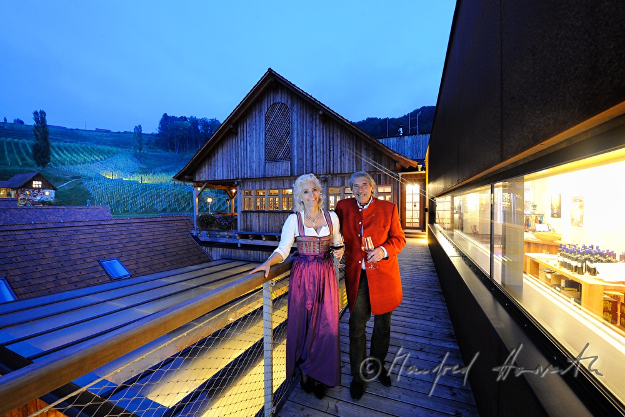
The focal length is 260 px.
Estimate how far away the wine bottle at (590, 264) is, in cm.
84.3
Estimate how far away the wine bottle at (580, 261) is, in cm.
90.8
